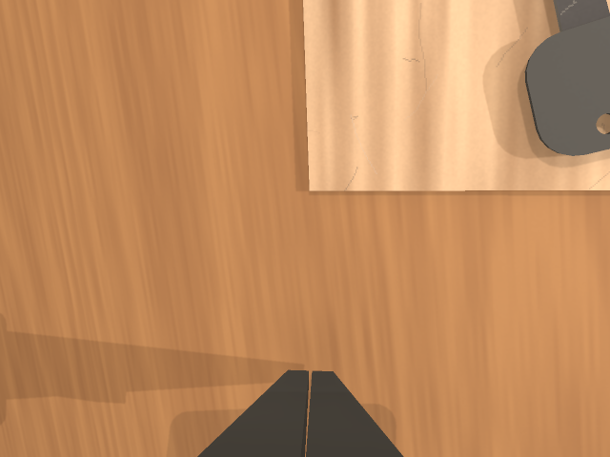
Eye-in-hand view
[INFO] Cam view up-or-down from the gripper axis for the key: up
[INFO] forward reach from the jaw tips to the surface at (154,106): 0.012 meters
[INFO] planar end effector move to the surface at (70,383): left by 0.077 meters, down by 0.015 meters
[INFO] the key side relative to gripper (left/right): right
